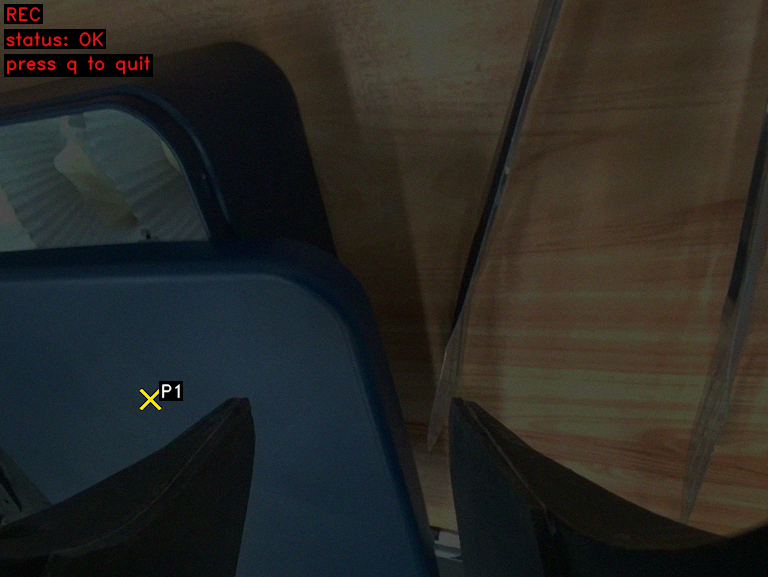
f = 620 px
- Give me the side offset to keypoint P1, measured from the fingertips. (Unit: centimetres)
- 6.7 cm to the left.
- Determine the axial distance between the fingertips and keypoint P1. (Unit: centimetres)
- 3.5 cm.
